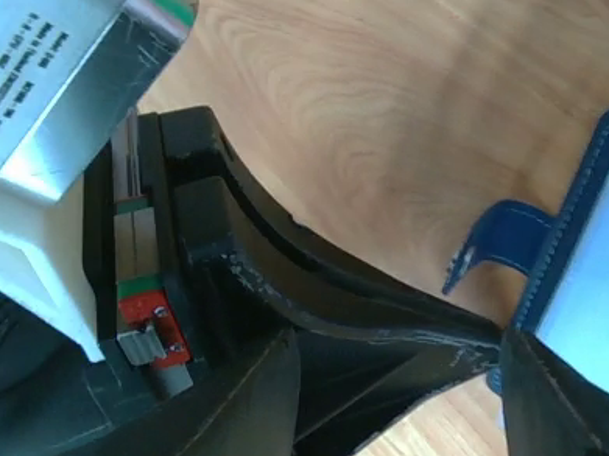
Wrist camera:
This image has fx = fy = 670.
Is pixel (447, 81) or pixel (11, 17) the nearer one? pixel (11, 17)
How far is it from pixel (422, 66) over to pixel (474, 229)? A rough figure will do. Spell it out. two inches
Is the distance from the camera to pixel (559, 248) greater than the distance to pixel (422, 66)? no
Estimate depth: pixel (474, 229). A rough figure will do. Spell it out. eight inches
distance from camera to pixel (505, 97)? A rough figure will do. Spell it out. eight inches
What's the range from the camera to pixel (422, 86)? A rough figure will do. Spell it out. eight inches
